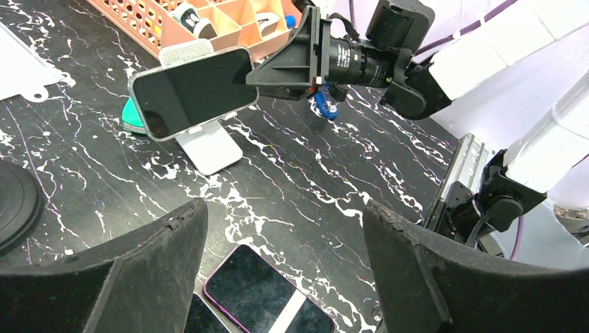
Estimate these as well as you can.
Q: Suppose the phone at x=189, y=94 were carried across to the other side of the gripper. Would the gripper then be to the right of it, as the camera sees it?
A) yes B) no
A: B
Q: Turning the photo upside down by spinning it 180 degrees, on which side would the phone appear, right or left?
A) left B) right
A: B
